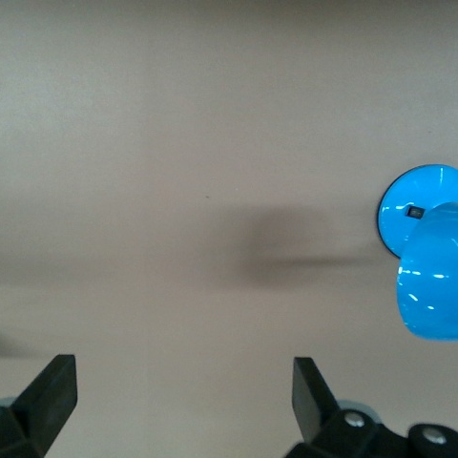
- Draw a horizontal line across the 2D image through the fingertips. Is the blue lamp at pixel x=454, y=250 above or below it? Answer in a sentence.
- The blue lamp at pixel x=454, y=250 appears above the fingertips in the 2D image.
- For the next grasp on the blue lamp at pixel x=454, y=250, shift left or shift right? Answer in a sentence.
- Measured against the claw, the blue lamp at pixel x=454, y=250 lies right.
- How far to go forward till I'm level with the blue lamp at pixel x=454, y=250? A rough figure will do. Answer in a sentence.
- The along-axis distance from the fingertips to the blue lamp at pixel x=454, y=250 works out to 12 centimetres.
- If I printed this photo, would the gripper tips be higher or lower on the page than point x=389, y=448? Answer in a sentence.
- In the photo, the gripper tips appear higher than point x=389, y=448.
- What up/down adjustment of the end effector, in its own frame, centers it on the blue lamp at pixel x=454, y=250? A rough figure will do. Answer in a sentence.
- For the arm to point straight at the blue lamp at pixel x=454, y=250, its up/down shift in the gripper's own frame is 3 centimetres up.
